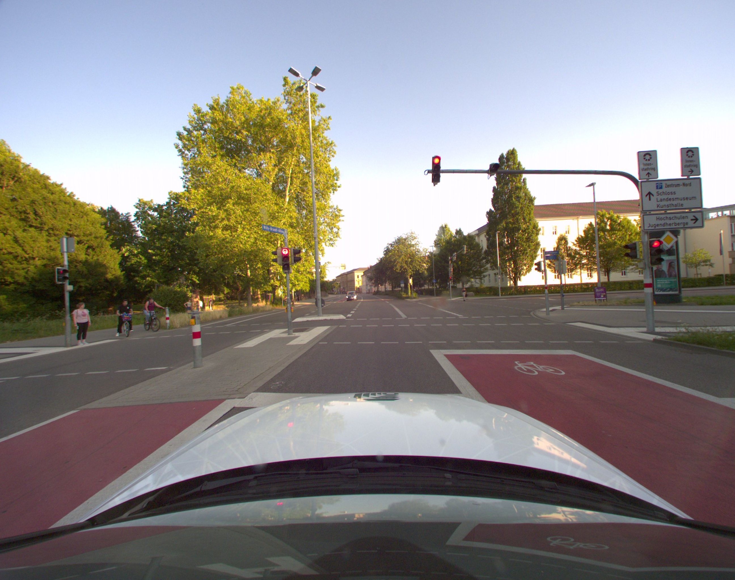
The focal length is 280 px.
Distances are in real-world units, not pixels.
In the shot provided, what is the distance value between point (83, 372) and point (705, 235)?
78.1 metres

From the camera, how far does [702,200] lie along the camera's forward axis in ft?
28.6

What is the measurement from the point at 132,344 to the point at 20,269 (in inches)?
1003

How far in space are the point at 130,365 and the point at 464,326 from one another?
10874 mm

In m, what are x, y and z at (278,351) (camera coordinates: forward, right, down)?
(7.27, -2.50, 1.64)

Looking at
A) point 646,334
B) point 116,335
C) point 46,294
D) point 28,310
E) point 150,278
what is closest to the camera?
point 646,334

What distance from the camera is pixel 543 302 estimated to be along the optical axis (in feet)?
78.5

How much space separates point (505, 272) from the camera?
1708 inches

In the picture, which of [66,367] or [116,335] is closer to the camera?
[66,367]

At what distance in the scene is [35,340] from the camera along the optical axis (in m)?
13.3

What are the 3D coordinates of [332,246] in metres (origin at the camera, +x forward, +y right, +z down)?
(42.85, -6.28, -6.42)

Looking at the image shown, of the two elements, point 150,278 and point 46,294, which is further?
point 150,278

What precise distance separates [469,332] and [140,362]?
382 inches

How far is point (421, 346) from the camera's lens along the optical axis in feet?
24.1

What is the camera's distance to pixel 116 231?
4448 cm

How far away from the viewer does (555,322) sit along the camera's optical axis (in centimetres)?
1193

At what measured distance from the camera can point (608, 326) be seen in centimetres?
1042

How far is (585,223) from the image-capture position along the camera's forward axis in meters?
51.4

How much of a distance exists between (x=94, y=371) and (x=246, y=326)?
8434mm

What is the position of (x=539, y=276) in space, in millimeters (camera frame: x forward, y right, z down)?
(51316, 31176, -2194)

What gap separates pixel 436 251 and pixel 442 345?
4941 cm

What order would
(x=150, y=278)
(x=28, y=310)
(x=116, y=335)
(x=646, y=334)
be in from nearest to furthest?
(x=646, y=334) → (x=116, y=335) → (x=28, y=310) → (x=150, y=278)

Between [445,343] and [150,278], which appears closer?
[445,343]
